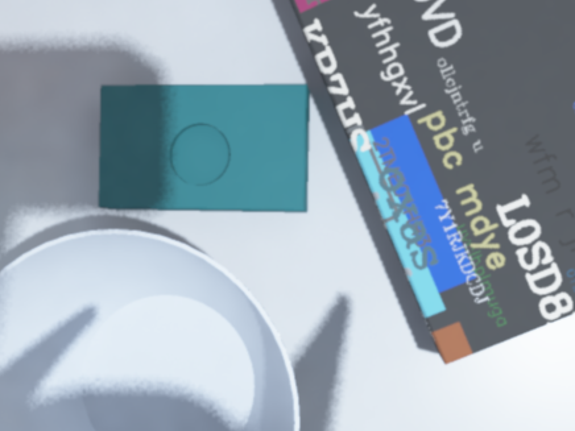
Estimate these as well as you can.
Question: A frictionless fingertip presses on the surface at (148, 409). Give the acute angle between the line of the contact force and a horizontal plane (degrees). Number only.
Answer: 90

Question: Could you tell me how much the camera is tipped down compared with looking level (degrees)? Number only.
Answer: 81

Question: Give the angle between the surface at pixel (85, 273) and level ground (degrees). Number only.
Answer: 65

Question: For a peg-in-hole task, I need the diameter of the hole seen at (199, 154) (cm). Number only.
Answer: 2.3

